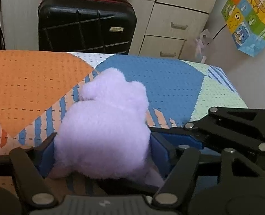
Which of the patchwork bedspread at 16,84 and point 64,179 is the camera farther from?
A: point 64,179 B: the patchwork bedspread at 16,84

B

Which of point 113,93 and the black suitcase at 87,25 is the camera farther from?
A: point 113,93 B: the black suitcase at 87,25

B

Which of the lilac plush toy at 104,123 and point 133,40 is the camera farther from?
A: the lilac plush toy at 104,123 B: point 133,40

B

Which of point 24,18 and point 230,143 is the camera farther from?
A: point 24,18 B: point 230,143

A

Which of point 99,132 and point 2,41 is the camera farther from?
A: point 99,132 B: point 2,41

B

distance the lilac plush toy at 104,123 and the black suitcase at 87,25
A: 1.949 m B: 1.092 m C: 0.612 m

C

